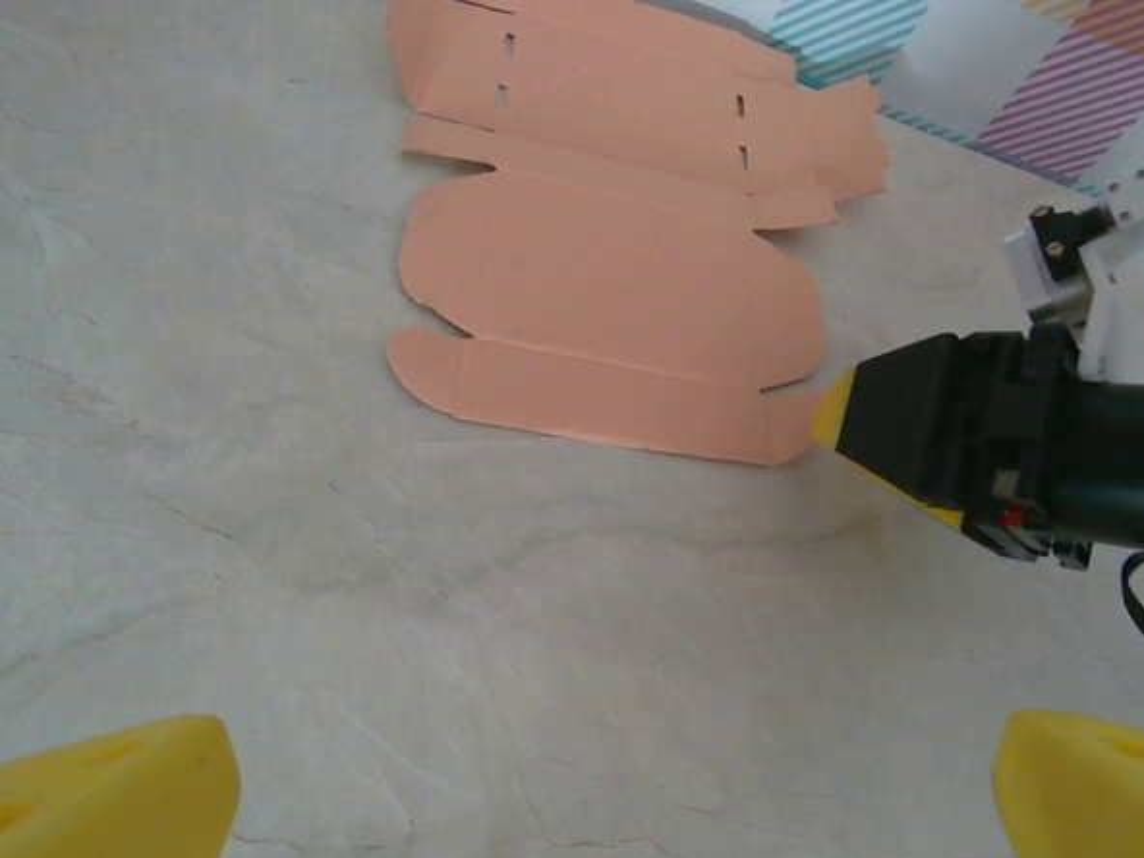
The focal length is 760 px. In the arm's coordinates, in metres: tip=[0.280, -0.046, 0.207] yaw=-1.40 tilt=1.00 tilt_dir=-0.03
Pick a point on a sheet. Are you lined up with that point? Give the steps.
Sheet: at (619, 312)
Where the gripper would land if lowered straight down: (441, 845)
Offset right in the image ≈ 0.062 m
Offset up in the image ≈ 0.236 m
Image right, in the arm's axes = (cos(yaw), sin(yaw)) = (cos(-1.40), sin(-1.40)) = (0.170, -0.985)
Image up, in the arm's axes = (-sin(yaw), cos(yaw)) = (0.985, 0.170)
Move = offset right × image right + offset up × image up = 0.062 × (0.170, -0.985) + 0.236 × (0.985, 0.170) = (0.243, -0.021) m
Target = tip + move = (0.280, -0.046) + (0.243, -0.021) = (0.523, -0.067) m
Distance to move = √(0.243² + (-0.021)²) = 0.244 m
Lined up (within 0.02 m)? 0.244 ≥ 0.02, so no
